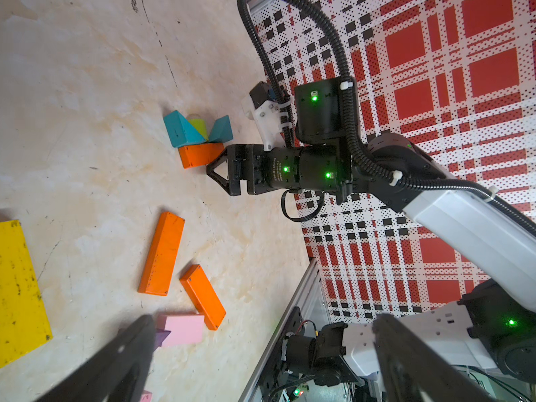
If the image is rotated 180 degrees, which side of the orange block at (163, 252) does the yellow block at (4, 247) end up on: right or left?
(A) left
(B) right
(B) right
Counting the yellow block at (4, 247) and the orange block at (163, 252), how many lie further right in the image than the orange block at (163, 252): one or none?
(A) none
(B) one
(A) none
